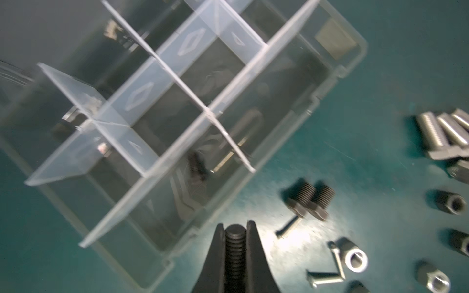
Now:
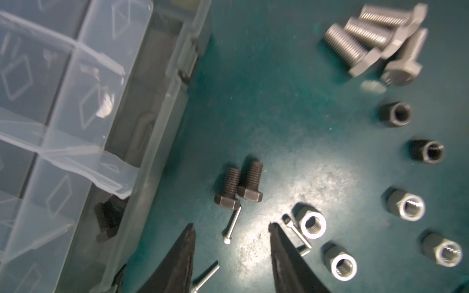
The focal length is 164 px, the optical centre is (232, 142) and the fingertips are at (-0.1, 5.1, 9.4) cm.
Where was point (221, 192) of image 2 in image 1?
[294, 198]
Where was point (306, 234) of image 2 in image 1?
[348, 264]
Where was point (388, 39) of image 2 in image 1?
out of view
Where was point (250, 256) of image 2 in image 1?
[291, 262]
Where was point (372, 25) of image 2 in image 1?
[460, 127]
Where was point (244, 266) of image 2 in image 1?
[283, 267]
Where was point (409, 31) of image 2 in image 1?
out of view
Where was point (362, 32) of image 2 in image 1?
[450, 128]
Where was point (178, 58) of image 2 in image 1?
[325, 88]
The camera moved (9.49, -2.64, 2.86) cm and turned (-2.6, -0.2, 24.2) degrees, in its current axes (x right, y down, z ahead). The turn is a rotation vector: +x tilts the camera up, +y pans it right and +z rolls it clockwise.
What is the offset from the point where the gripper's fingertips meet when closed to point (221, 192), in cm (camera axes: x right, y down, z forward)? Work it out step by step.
Same point in image 1: (294, 198)
Lens distortion: small
Corrected for the turn = (294, 198) rotated by (2.6, 0.2, -24.2) degrees = (310, 160)
Shift in x = 310 - 221 = 89 px
Pixels from centre = 310 - 232 = 78 px
Depth = (focal length * move right - pixels from centre * move ahead) / shift = (164 * 9.49 - 78 * 2.86) / 89 = (1556.36 - 223.08) / 89 = 1333.28 / 89 = 15.0 cm
Right of the camera: about -1.0 cm
Down from the camera: about 4.3 cm
Offset = (right, down, depth) - fingertips = (-1.0, 4.3, 15.0) - (-0.1, 5.1, 9.4) = (-0.9, -0.8, 5.6) cm
Between the fingers? no
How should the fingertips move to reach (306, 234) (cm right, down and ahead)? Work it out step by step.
Same point in image 1: (348, 264)
Lens distortion: small
Corrected for the turn = (348, 264) rotated by (2.6, 0.2, -24.2) degrees = (383, 197)
Shift in x = 383 - 306 = 77 px
Pixels from centre = 383 - 232 = 151 px
Depth = (focal length * move right - pixels from centre * move ahead) / shift = (164 * 9.49 - 151 * 2.86) / 77 = (1556.36 - 431.86) / 77 = 1124.5 / 77 = 14.6 cm
Right of the camera: about 6.7 cm
Down from the camera: about 7.6 cm
Offset = (right, down, depth) - fingertips = (6.7, 7.6, 14.6) - (-0.1, 5.1, 9.4) = (6.8, 2.5, 5.2) cm
Between the fingers? no
